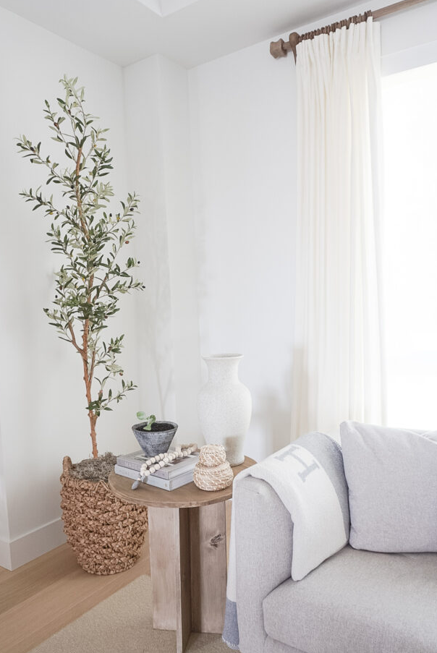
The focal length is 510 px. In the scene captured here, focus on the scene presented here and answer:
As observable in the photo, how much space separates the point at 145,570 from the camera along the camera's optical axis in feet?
7.49

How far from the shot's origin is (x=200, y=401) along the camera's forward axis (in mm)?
1951

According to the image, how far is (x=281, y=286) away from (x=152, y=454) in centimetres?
126

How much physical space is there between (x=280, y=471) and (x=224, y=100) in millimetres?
2226

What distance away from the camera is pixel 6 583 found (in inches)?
86.5

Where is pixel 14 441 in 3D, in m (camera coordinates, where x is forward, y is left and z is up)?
(2.36, 0.95, -0.53)

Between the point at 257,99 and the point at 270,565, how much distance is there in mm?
2334

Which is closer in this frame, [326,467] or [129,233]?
[326,467]

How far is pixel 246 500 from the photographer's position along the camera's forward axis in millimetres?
1436

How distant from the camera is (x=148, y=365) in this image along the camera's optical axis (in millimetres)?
3039

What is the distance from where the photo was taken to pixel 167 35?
270cm

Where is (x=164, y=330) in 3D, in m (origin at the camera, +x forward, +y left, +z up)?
(2.94, 0.31, -0.03)

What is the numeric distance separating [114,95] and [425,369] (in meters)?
2.26

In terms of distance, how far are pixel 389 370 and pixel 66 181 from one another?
1789 millimetres

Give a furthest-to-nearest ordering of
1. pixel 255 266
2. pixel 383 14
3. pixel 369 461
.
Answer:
pixel 255 266
pixel 383 14
pixel 369 461

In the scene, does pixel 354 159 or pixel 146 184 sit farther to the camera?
pixel 146 184

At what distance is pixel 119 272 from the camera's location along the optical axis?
7.84 ft

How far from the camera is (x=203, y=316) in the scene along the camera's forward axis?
310 cm

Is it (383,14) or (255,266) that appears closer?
(383,14)

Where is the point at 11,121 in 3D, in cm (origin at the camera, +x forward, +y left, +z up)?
(238, 96, 95)

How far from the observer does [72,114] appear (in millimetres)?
2694

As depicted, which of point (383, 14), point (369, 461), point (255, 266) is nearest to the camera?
point (369, 461)

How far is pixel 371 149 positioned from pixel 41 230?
1.60 m
